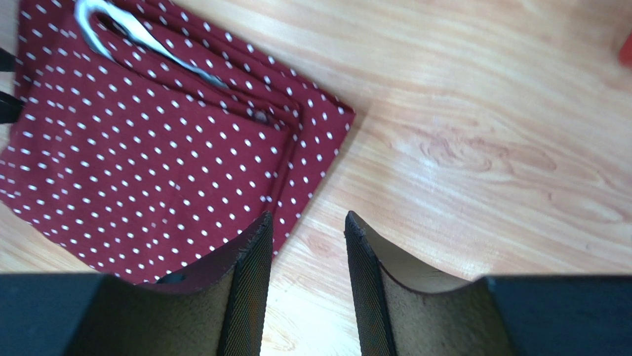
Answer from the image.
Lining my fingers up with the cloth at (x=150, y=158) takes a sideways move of 4.9 inches to the left.
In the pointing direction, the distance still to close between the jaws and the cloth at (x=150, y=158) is 3.3 inches.
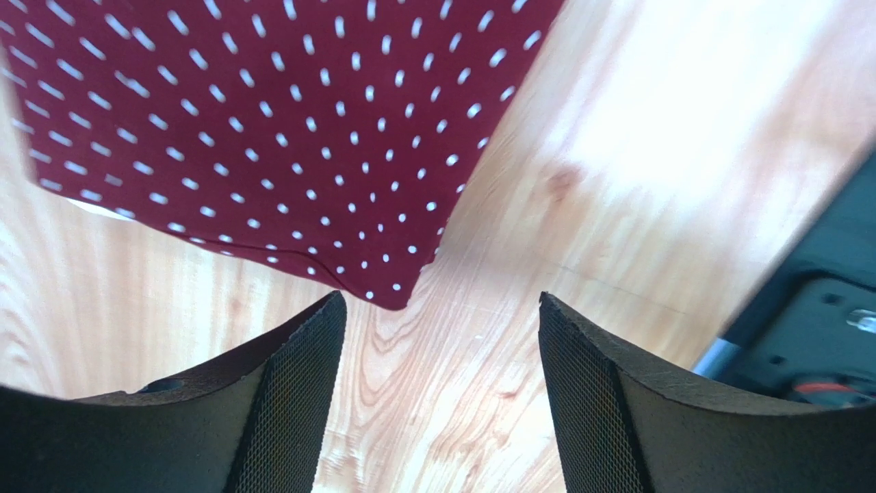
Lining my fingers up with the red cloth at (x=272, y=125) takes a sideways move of 2.9 inches to the left.
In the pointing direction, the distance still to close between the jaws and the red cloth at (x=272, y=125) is 3.3 inches.
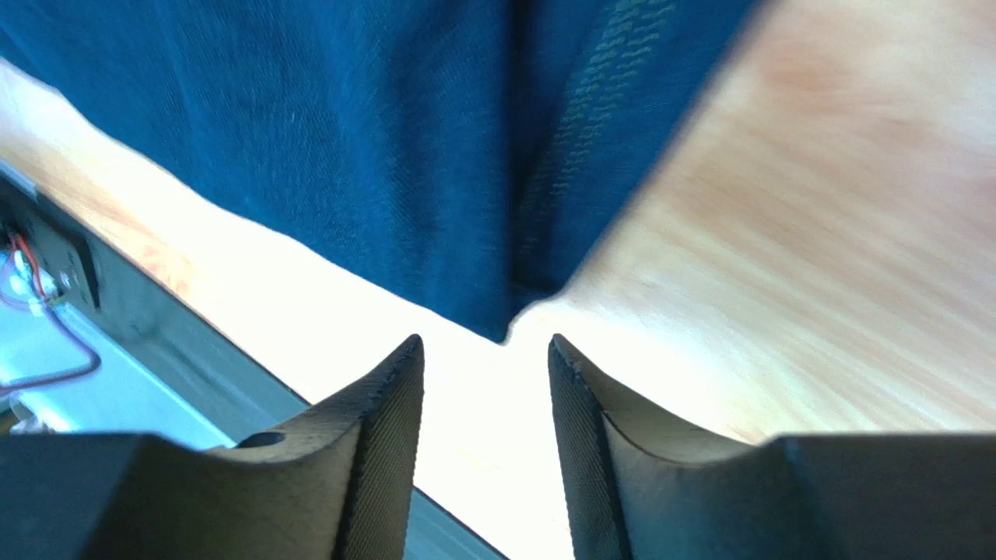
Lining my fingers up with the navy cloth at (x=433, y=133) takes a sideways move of 0.6 inches to the left.
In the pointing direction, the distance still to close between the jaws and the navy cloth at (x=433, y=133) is 1.7 inches.
